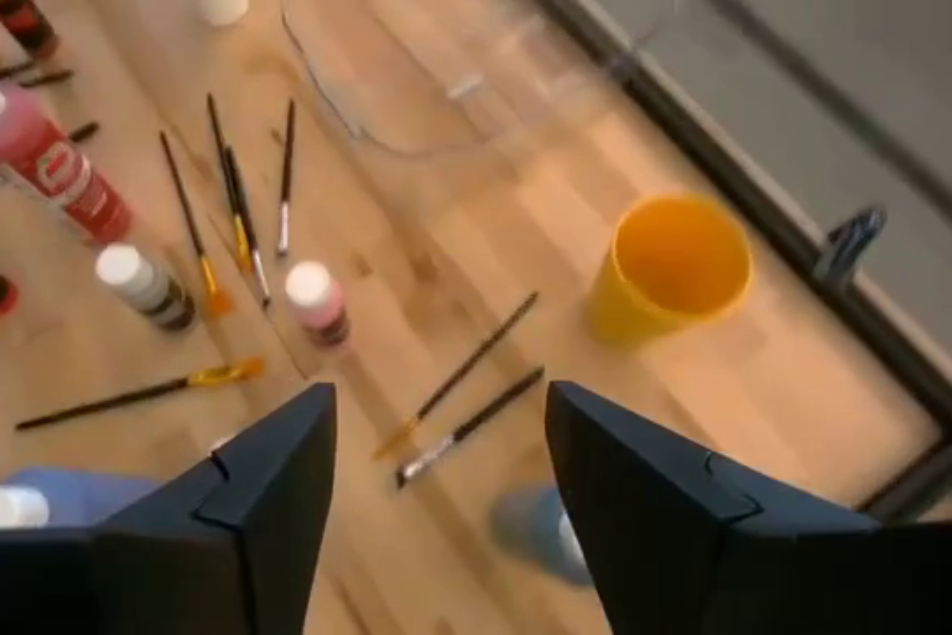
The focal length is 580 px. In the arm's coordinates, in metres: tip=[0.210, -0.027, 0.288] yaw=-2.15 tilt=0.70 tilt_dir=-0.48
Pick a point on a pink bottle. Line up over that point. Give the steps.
Pink bottle: pixel (6, 133)
Spot straight below the gripper: (451, 485)
Offset right in the picture ≈ -0.257 m
Offset up in the picture ≈ 0.189 m
Picture right, in the arm's axes = (cos(yaw), sin(yaw)) = (cos(-2.15), sin(-2.15)) = (-0.547, -0.837)
Picture up, in the arm's axes = (-sin(yaw), cos(yaw)) = (0.837, -0.547)
Move = offset right × picture right + offset up × picture up = -0.257 × (-0.547, -0.837) + 0.189 × (0.837, -0.547) = (0.299, 0.112) m
New position = tip + move = (0.210, -0.027) + (0.299, 0.112) = (0.509, 0.085) m
Length of the move = √(0.299² + 0.112²) = 0.319 m
Lined up before the move (within 0.02 m)? 0.319 ≥ 0.02, so no
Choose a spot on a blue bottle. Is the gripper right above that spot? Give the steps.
Blue bottle: pixel (48, 496)
Spot straight below the gripper: (451, 485)
Offset right in the picture ≈ -0.183 m
Offset up in the picture ≈ -0.014 m
Picture right, in the arm's axes = (cos(yaw), sin(yaw)) = (cos(-2.15), sin(-2.15)) = (-0.547, -0.837)
Picture up, in the arm's axes = (-sin(yaw), cos(yaw)) = (0.837, -0.547)
Move = offset right × picture right + offset up × picture up = -0.183 × (-0.547, -0.837) + (-0.014) × (0.837, -0.547) = (0.088, 0.161) m
New position = tip + move = (0.210, -0.027) + (0.088, 0.161) = (0.298, 0.134) m
Length of the move = √(0.088² + 0.161²) = 0.183 m
Lined up (within 0.02 m)? 0.183 ≥ 0.02, so no
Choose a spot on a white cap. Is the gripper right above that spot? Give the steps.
White cap: pixel (2, 505)
Spot straight below the gripper: (451, 485)
Offset right in the picture ≈ -0.188 m
Offset up in the picture ≈ -0.018 m
Picture right, in the arm's axes = (cos(yaw), sin(yaw)) = (cos(-2.15), sin(-2.15)) = (-0.547, -0.837)
Picture up, in the arm's axes = (-sin(yaw), cos(yaw)) = (0.837, -0.547)
Move = offset right × picture right + offset up × picture up = -0.188 × (-0.547, -0.837) + (-0.018) × (0.837, -0.547) = (0.088, 0.167) m
New position = tip + move = (0.210, -0.027) + (0.088, 0.167) = (0.298, 0.140) m
Length of the move = √(0.088² + 0.167²) = 0.189 m
Lined up (within 0.02 m)? 0.189 ≥ 0.02, so no
